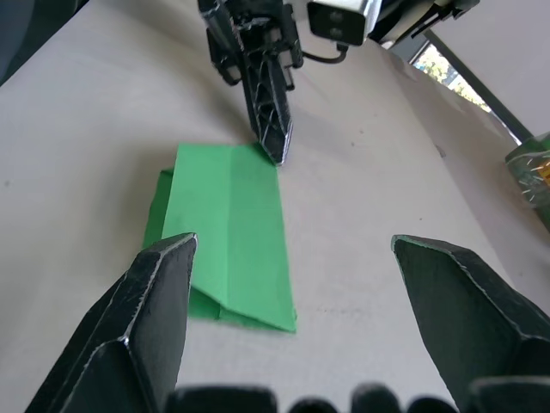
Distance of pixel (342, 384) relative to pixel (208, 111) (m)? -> around 0.192m
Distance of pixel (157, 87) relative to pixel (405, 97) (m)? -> around 0.389m
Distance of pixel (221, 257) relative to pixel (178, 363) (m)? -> around 0.083m
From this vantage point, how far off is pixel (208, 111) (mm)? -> around 243mm
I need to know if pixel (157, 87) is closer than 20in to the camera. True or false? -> true
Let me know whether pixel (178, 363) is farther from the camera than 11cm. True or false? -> false
